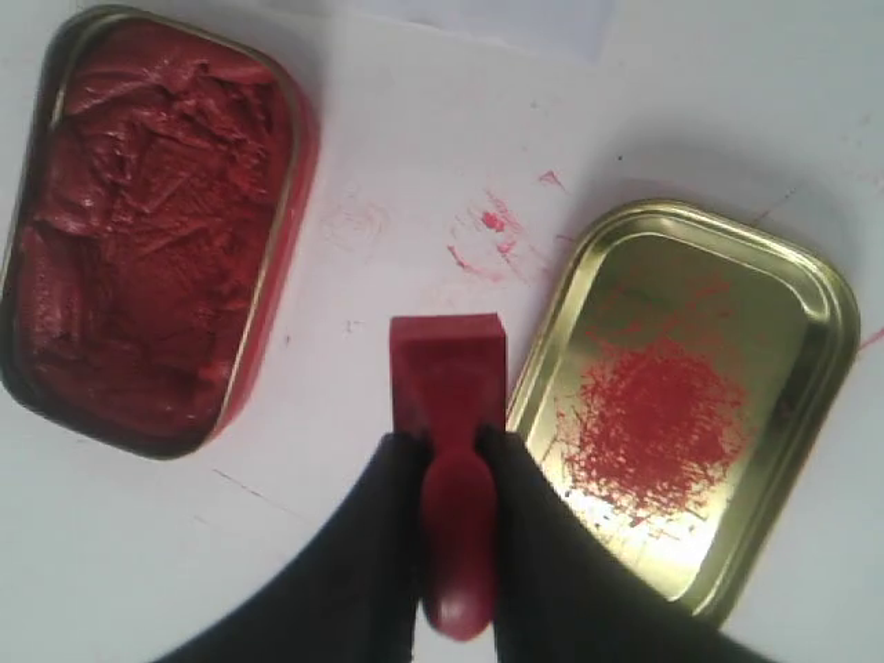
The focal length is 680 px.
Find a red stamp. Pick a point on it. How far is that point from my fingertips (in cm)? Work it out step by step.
Where the fingertips would meet: pixel (449, 481), depth ≈ 12.0 cm
Red stamp: pixel (446, 370), depth ≈ 11.9 cm
Forward = object depth − fingertip depth = 11.9 − 12.0 = -0.1 cm
Right of the fingertips ≈ 0.0 cm
Down from the fingertips ≈ -2.0 cm
Straight-line distance = √(forward² + right² + down²) = √((-0.1)² + 0.0² + (-2.0)²) = 2.0 cm
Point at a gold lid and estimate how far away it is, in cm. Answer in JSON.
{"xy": [684, 401], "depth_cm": 21.2}
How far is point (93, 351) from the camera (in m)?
0.234
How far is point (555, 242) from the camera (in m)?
0.211
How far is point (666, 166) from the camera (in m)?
0.203
